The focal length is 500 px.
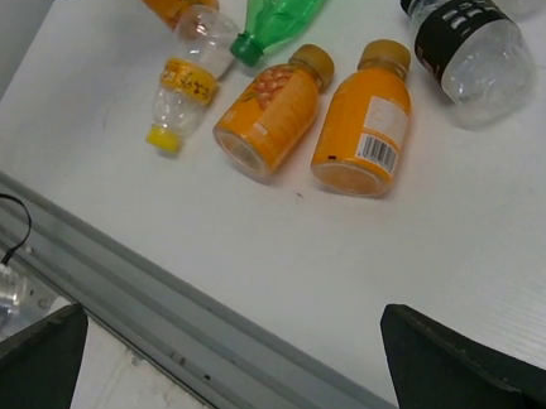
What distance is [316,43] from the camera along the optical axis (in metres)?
0.491

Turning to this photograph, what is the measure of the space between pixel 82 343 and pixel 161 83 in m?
0.402

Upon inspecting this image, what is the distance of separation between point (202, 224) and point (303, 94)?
155mm

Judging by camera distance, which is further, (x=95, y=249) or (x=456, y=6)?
(x=95, y=249)

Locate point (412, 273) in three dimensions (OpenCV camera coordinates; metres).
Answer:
(0.102, 0.051, 0.371)

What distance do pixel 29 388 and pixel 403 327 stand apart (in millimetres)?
92

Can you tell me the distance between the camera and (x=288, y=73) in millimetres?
423

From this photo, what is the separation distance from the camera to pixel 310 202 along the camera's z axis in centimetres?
43.1

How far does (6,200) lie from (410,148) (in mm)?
534

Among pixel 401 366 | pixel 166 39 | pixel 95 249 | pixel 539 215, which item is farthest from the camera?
pixel 166 39

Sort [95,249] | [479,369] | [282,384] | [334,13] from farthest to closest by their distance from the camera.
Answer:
[95,249], [334,13], [282,384], [479,369]

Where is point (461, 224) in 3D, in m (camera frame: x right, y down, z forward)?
(0.136, 0.015, 0.367)

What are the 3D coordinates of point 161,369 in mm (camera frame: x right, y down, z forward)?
(-103, 152, 444)

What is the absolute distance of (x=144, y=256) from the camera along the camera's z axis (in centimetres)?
49.9

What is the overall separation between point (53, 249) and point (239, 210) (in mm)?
258

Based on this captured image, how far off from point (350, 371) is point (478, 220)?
143 mm

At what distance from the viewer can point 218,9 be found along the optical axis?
22.51 inches

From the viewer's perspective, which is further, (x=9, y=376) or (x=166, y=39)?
(x=166, y=39)

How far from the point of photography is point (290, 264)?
420mm

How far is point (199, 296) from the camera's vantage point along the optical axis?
17.78 inches

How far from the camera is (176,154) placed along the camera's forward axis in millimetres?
527

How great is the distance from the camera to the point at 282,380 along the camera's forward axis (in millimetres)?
386
